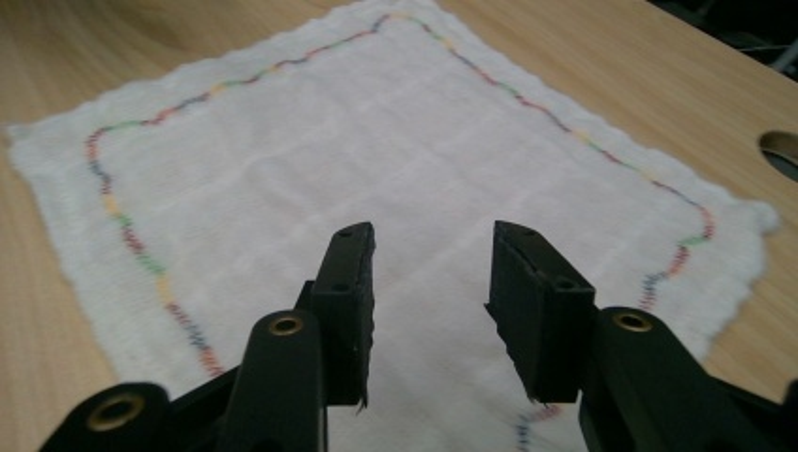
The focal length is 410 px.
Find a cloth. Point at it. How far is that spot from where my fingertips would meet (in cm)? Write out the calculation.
Where the fingertips would meet: pixel (430, 249), depth ≈ 11.2 cm
Cloth: pixel (377, 159), depth ≈ 21.4 cm
Forward = object depth − fingertip depth = 21.4 − 11.2 = 10.2 cm
Right of the fingertips ≈ -2.0 cm
Down from the fingertips ≈ -4.1 cm
Straight-line distance = √(forward² + right² + down²) = √(10.2² + (-2.0)² + (-4.1)²) = 11.2 cm
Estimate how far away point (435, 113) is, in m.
0.239
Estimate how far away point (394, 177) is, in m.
0.208
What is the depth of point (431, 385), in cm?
15.2
